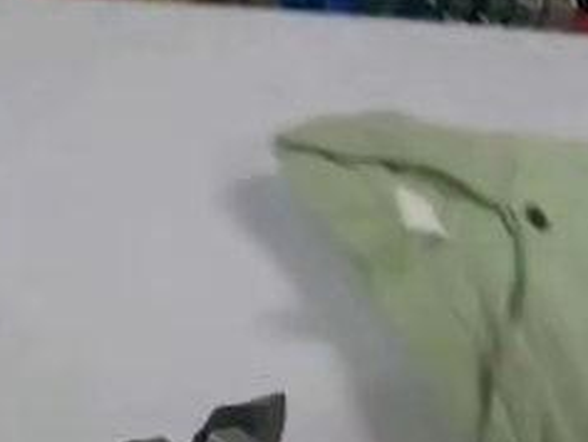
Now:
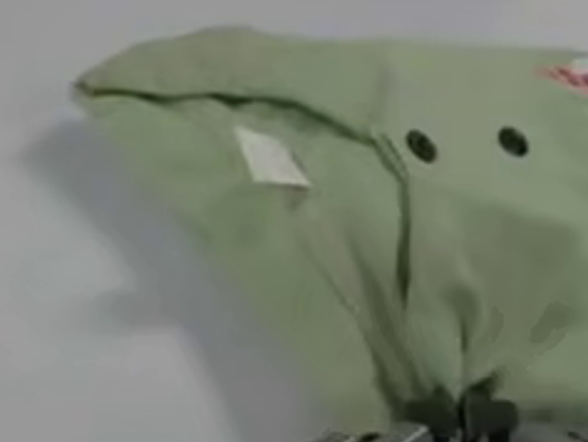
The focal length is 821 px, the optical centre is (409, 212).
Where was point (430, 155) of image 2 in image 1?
[543, 226]
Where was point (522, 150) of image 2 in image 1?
out of view
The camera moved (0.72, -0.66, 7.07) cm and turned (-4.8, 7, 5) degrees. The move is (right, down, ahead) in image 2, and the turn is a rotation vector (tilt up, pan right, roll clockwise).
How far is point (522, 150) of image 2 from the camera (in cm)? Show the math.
Same point in image 1: out of view, so can't triangulate
Depth by eye ~ 34.5 cm
